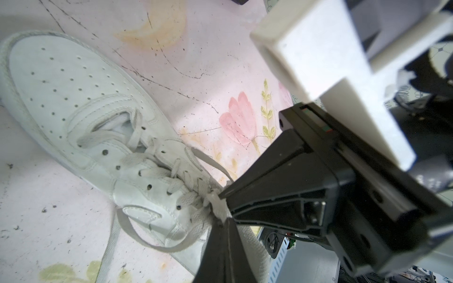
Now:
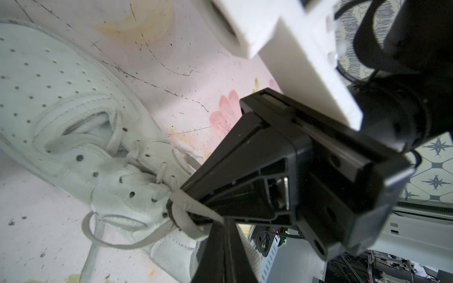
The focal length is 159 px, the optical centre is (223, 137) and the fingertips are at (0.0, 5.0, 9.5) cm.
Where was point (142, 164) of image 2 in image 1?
[158, 159]
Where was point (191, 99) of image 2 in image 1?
[202, 100]
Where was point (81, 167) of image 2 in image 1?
[106, 161]
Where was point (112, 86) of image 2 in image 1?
[132, 88]
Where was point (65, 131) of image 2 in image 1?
[93, 128]
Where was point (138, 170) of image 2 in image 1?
[155, 165]
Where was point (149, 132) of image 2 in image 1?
[164, 131]
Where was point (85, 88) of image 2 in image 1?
[109, 91]
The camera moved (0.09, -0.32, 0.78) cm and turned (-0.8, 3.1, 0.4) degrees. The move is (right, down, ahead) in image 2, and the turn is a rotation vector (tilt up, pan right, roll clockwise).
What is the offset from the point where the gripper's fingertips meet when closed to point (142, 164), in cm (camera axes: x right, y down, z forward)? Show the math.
Match in image 1: (158, 159)
Lens distortion: small
Without the rotation = (158, 159) rotated by (0.8, -3.1, -0.4) degrees = (148, 158)
Shift in x = 148 - 142 = 6 px, too small to triangulate
Depth: about 11.7 cm
Right of the camera: about -6.0 cm
Down from the camera: about 1.8 cm
Offset = (right, down, depth) - fingertips = (-6.0, 1.8, 11.7) - (0.0, 5.0, 9.5) = (-6.0, -3.2, 2.2) cm
Between the fingers? no
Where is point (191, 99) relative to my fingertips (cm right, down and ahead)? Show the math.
Match in image 1: (202, 100)
Lens distortion: small
Without the rotation = (202, 100) rotated by (0.8, -3.1, -0.4) degrees = (193, 97)
Shift in x = 193 - 191 = 2 px, too small to triangulate
Depth: about 25.4 cm
Right of the camera: about -5.1 cm
Down from the camera: about -5.8 cm
Offset = (right, down, depth) - fingertips = (-5.1, -5.8, 25.4) - (0.0, 5.0, 9.5) = (-5.1, -10.8, 15.9) cm
Between the fingers? no
